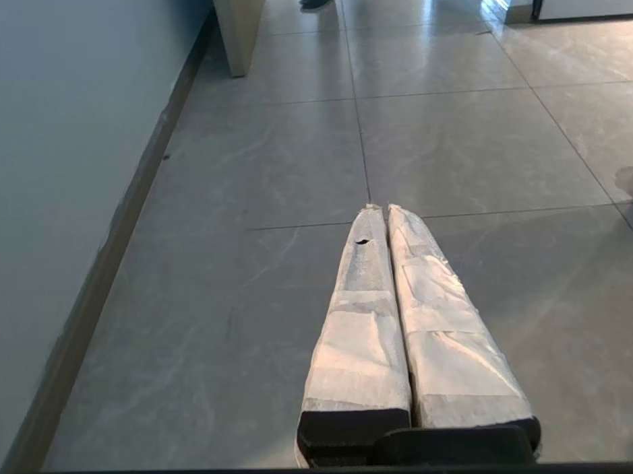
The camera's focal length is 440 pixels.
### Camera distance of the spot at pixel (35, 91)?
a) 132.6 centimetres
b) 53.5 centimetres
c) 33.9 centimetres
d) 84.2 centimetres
d

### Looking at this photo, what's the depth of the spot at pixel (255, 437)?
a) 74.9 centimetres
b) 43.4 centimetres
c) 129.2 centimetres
a

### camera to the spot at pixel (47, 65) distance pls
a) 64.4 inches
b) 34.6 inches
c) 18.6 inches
b

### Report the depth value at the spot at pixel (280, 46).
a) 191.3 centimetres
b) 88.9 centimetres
a

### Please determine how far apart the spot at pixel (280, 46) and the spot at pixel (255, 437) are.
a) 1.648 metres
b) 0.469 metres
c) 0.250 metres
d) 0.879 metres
a

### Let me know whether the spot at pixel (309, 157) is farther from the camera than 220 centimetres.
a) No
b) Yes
a

